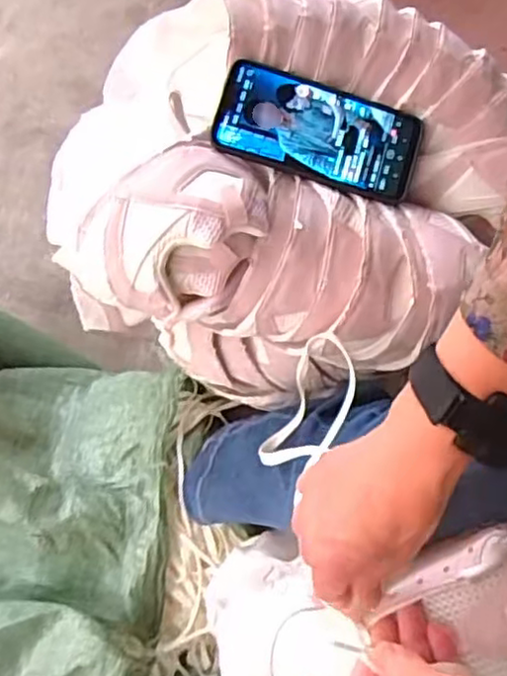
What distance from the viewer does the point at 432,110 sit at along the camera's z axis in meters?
0.514

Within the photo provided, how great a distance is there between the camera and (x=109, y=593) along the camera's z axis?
2.601ft

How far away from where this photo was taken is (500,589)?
0.379m

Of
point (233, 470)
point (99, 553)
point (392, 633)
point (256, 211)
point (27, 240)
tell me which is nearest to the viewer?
point (392, 633)

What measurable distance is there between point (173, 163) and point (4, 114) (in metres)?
0.803

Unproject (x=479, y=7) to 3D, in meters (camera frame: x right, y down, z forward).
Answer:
(0.376, -0.555, 0.965)

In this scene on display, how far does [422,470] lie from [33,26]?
3.813 ft

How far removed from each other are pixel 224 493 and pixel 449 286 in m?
0.287

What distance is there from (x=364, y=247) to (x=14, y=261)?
0.746 meters

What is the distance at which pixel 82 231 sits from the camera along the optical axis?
519 mm

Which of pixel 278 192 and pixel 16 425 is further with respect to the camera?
pixel 16 425

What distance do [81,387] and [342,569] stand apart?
590 millimetres

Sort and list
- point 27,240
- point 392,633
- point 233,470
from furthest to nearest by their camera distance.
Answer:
point 27,240
point 233,470
point 392,633

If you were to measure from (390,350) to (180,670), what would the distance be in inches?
19.72

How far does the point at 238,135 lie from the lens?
506mm

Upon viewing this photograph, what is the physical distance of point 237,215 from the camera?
469 millimetres

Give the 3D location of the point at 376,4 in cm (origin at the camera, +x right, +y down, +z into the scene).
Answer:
(11.4, -31.6, 56.0)

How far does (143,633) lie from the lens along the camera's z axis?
2.628ft

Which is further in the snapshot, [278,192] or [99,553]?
[99,553]

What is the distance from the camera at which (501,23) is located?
941 millimetres

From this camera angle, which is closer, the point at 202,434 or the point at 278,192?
the point at 278,192

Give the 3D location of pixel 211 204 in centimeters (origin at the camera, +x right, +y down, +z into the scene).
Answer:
(-2.8, -9.8, 46.5)

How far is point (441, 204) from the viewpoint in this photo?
54.4 centimetres
